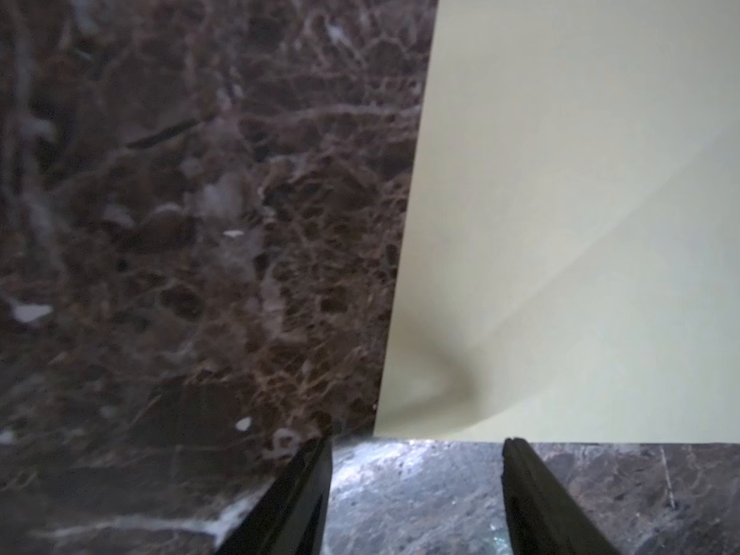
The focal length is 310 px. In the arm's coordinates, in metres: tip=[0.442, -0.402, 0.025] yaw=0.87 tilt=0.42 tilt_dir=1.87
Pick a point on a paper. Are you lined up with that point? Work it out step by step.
Paper: at (642, 141)
Spot straight below the gripper: (408, 435)
Gap right in the picture ≈ 0.084 m
Gap up in the picture ≈ 0.092 m
Picture right, in the arm's axes = (cos(yaw), sin(yaw)) = (cos(0.87), sin(0.87)) = (0.645, 0.764)
Picture up, in the arm's axes = (-sin(yaw), cos(yaw)) = (-0.764, 0.645)
Move = gap right × picture right + gap up × picture up = 0.084 × (0.645, 0.764) + 0.092 × (-0.764, 0.645) = (-0.016, 0.124) m
New position = tip + move = (0.442, -0.402) + (-0.016, 0.124) = (0.426, -0.278) m
Length of the move = √((-0.016)² + 0.124²) = 0.125 m
Lined up (within 0.02 m)? 0.125 ≥ 0.02, so no
